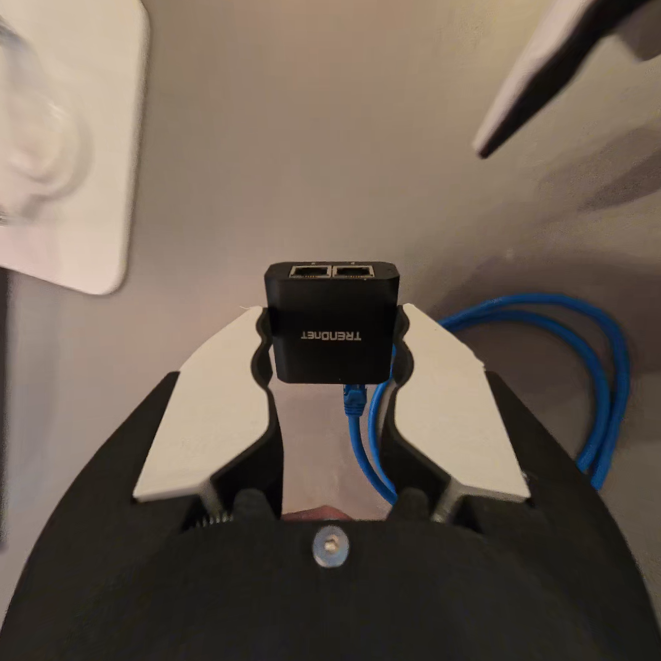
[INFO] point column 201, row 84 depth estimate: 9 inches.
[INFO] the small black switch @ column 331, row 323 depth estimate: 5 inches.
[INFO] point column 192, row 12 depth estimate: 8 inches.
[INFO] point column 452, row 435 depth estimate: 3 inches.
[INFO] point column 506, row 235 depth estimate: 7 inches.
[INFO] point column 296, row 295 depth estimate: 5 inches.
